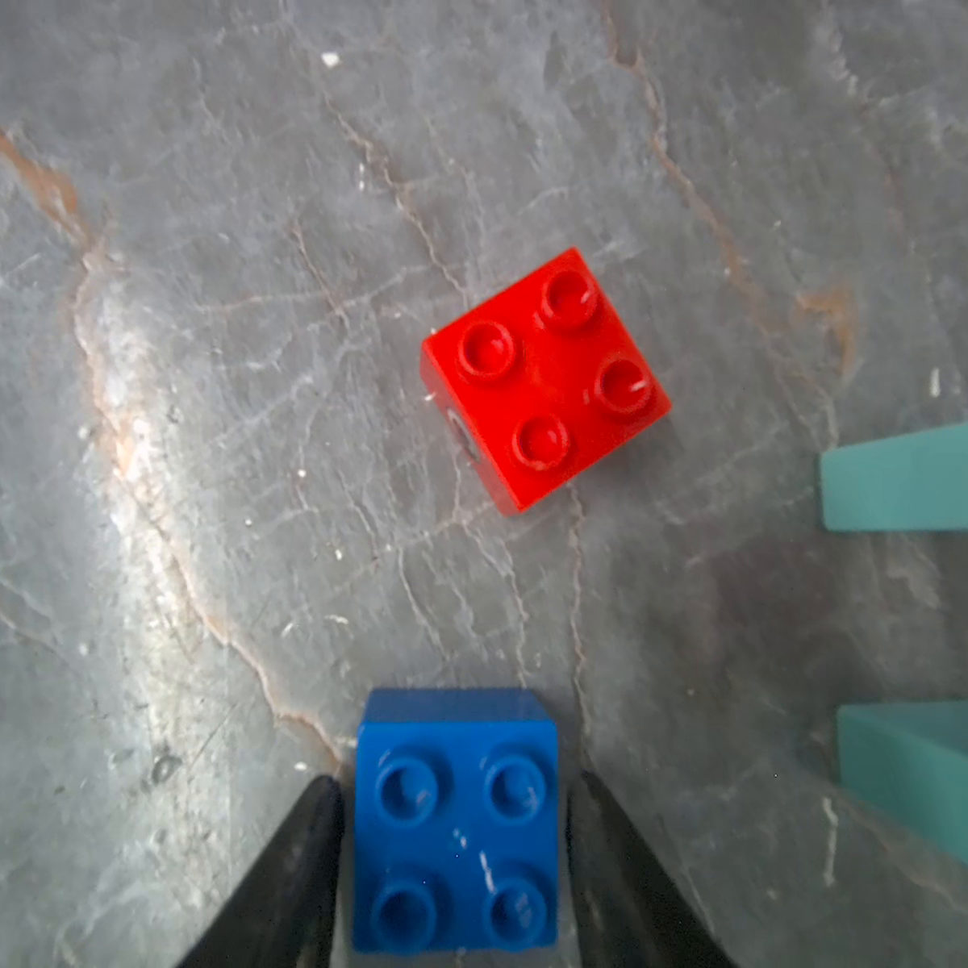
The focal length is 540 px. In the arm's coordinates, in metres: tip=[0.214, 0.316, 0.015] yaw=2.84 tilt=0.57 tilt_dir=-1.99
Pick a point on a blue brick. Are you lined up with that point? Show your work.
Blue brick: pixel (457, 751)
Where the gripper would land: (459, 790)
Gap right in the picture ~ -0.002 m
Gap up in the picture ~ 0.011 m
Picture right, in the arm's axes = (cos(yaw), sin(yaw)) = (cos(2.84), sin(2.84)) = (-0.955, 0.297)
Picture up, in the arm's axes = (-sin(yaw), cos(yaw)) = (-0.297, -0.955)
Move = gap right * picture right + gap up * picture up = -0.002 * (-0.955, 0.297) + 0.011 * (-0.297, -0.955) = (-0.001, -0.011) m
Target = tip + move = (0.214, 0.316) + (-0.001, -0.011) = (0.213, 0.305) m
Distance to move = sqrt((-0.001)**2 + (-0.011)**2) = 0.011 m
Lined up (within 0.02 m)? 0.011 < 0.02, so yes
